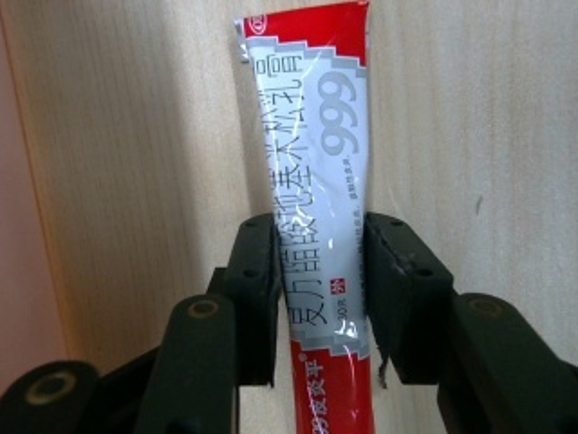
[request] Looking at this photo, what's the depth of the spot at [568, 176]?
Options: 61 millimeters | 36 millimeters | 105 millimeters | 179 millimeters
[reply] 105 millimeters
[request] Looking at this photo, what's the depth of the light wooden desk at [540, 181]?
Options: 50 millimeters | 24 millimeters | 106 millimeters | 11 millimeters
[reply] 106 millimeters
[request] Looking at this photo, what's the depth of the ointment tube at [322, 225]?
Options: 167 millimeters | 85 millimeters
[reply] 85 millimeters
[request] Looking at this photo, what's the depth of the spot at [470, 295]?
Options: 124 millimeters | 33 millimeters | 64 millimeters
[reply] 64 millimeters
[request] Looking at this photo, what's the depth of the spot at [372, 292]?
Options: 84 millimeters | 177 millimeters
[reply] 84 millimeters
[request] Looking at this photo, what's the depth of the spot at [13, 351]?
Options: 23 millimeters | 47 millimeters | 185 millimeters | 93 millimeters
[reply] 93 millimeters
